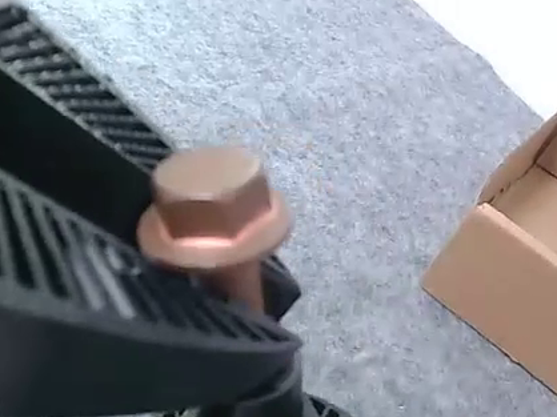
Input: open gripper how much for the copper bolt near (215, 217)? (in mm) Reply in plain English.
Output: From the image, the width of the copper bolt near (215, 217) is estimated at 18 mm.
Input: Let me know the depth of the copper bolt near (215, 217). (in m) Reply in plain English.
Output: Measured from the camera, the copper bolt near (215, 217) is 0.079 m away.
